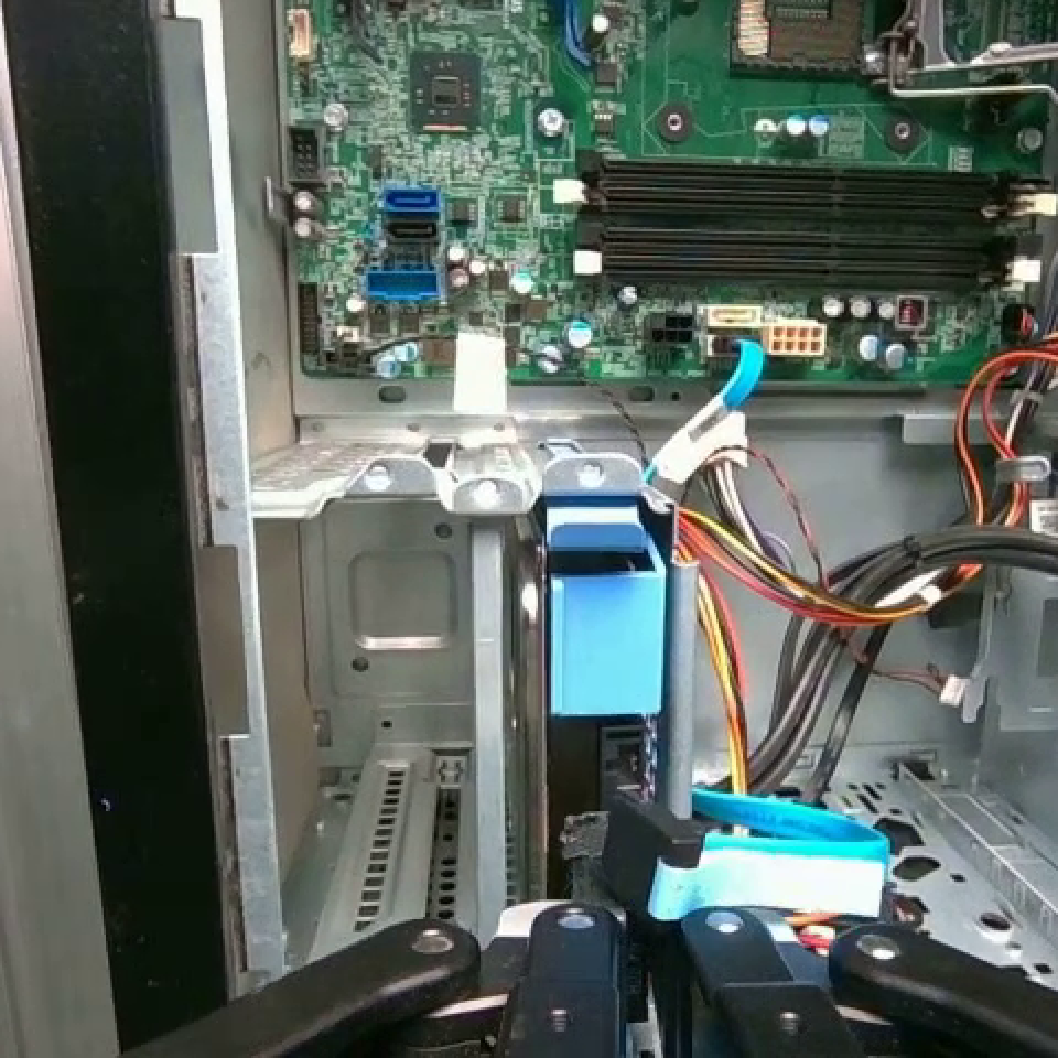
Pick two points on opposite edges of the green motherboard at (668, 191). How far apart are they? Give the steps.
Actual size ≈ 23.1 cm
Opposite edges: (287, 191), (1023, 191)
Size in the image = 1023 - 287 = 736 px
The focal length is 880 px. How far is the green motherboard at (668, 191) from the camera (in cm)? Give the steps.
Depth = focal length · actual size / size in the image = 880 · 23.1 / 736 = 27.6 cm
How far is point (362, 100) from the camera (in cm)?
26.4
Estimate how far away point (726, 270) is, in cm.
28.0
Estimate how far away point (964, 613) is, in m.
0.315
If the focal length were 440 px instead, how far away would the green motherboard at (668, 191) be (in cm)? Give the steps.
Depth = focal length · actual size / size in the image = 440 · 23.1 / 736 = 13.8 cm
